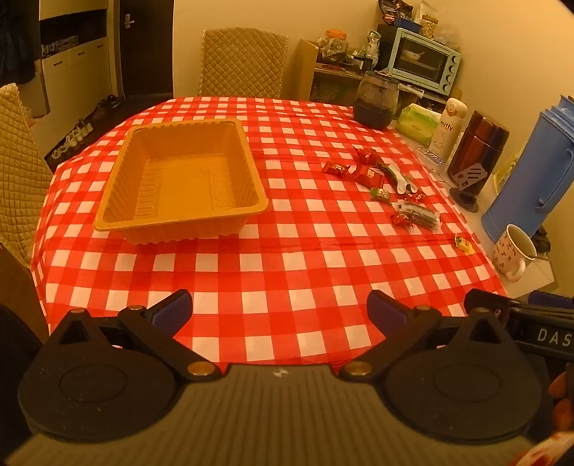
Question: Of the checked tablecloth seen at (287,258) and the orange tray seen at (180,179), which is a longer way from the camera?
Answer: orange tray

Question: Tell me how far into the scene the surface at (144,168) sits, measured from the camera. In millimetres, please. Leave out the unit.
Answer: 440

Question: Depth of the surface at (453,72) from the viewer in millimetres? Leave out the unit.
Answer: 1092

Question: Please determine whether the surface at (366,61) is closer to the camera than the surface at (217,359).
Answer: No.

Question: The surface at (127,223) vs the surface at (79,316), which is nearer the lens?
Answer: surface at (79,316)

